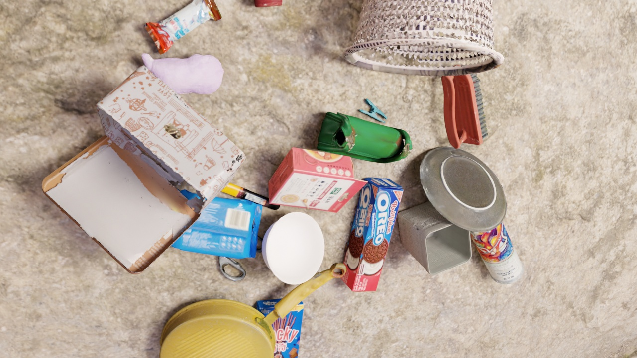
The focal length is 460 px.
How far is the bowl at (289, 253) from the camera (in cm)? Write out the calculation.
Edges: (293, 212), (293, 285)
Physical size ≈ 12.3 cm
Apparent size = 285 - 212 = 73 px
Depth = focal length × physical size / apparent size = 460 × 12.3 / 73 = 77.5 cm
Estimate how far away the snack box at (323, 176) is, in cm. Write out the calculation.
Edges: (273, 174), (364, 185)
Physical size ≈ 14.8 cm
Apparent size = √((364 - 273)² + (185 - 174)²) = 92 px
Depth = focal length × physical size / apparent size = 460 × 14.8 / 92 = 74.0 cm
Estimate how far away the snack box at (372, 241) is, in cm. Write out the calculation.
Edges: (385, 178), (355, 291)
Physical size ≈ 21.5 cm
Apparent size = √((385 - 355)² + (291 - 178)²) = 117 px
Depth = focal length × physical size / apparent size = 460 × 21.5 / 117 = 84.5 cm
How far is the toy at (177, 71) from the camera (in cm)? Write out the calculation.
Edges: (144, 65), (222, 66)
Physical size ≈ 11.1 cm
Apparent size = √((222 - 144)² + (66 - 65)²) = 78 px
Depth = focal length × physical size / apparent size = 460 × 11.1 / 78 = 65.5 cm
